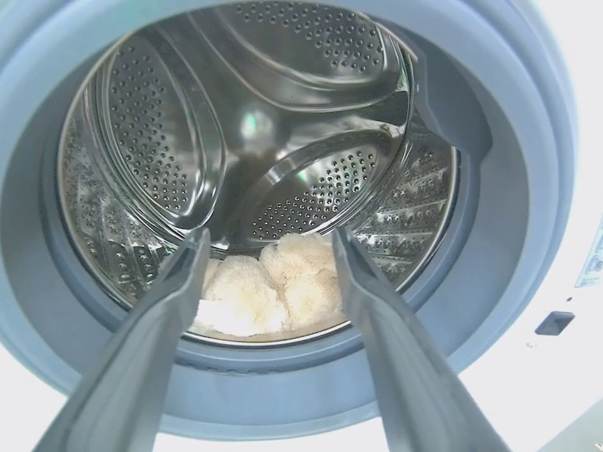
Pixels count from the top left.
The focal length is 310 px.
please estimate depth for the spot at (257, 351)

0.303 meters

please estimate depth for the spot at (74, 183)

0.199 meters

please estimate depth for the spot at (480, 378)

0.240 meters

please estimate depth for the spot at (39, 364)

0.169 meters

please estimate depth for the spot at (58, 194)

0.187 meters

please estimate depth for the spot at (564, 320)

0.212 meters

